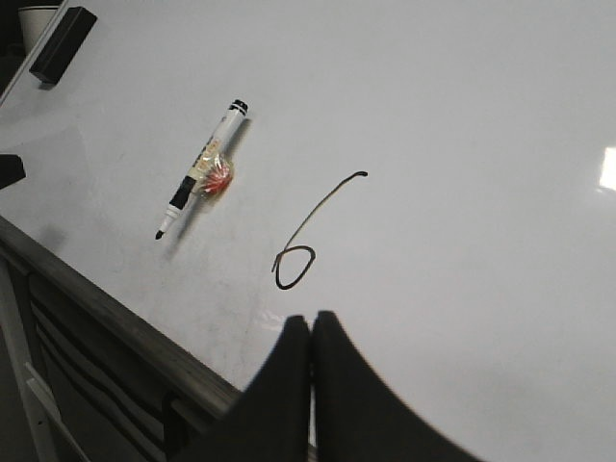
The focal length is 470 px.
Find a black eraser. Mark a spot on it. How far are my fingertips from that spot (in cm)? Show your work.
Where the fingertips would meet: pixel (314, 348), depth ≈ 11.7 cm
Black eraser: pixel (64, 43), depth ≈ 71.3 cm
Forward = object depth - fingertip depth = 71.3 - 11.7 = 59.6 cm
Right of the fingertips ≈ -37.2 cm
Down from the fingertips ≈ -29.7 cm
Total distance = sqrt(forward^2 + right^2 + down^2) = sqrt(59.6^2 + (-37.2)^2 + (-29.7)^2) = 76.3 cm
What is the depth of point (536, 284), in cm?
24.3
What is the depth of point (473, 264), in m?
0.265
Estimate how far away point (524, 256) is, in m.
0.252
